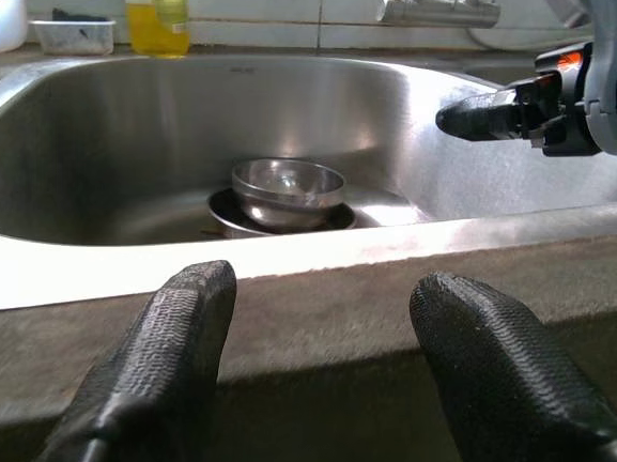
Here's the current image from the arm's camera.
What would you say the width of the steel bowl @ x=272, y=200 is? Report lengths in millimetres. 131 mm
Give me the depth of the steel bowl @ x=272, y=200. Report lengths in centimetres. 51 cm
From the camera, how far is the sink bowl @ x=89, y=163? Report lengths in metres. 0.44 m
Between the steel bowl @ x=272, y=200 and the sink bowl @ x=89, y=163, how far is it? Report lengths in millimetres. 198 mm
